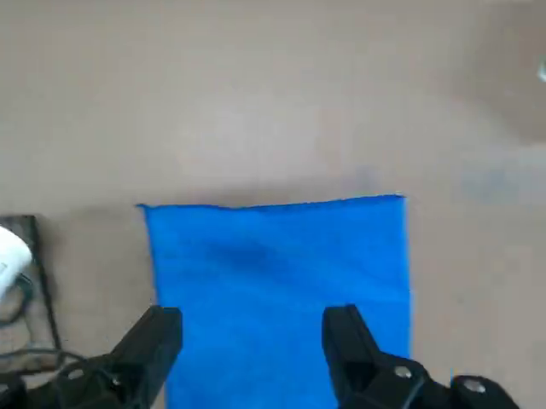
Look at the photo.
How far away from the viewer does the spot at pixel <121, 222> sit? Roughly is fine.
The camera is separated from the spot at pixel <121, 222> by 46 cm.

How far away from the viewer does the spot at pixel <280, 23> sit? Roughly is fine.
The camera is separated from the spot at pixel <280, 23> by 44 cm.

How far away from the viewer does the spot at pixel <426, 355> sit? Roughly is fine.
The camera is separated from the spot at pixel <426, 355> by 53 cm.

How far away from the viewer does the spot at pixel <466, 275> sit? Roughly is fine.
The camera is separated from the spot at pixel <466, 275> by 52 cm.

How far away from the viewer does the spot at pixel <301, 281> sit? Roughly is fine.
The camera is separated from the spot at pixel <301, 281> by 49 cm.

